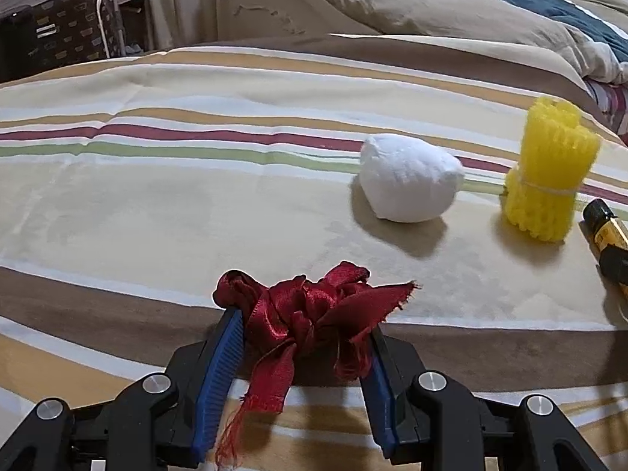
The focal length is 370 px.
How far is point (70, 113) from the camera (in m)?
0.251
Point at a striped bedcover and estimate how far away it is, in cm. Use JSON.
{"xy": [56, 239], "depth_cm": 16.5}
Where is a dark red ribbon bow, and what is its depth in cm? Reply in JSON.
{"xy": [292, 316], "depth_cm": 11.2}
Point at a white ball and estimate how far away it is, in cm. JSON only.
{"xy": [410, 180], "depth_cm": 16.1}
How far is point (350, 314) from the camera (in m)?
0.102
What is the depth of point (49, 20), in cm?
68.5
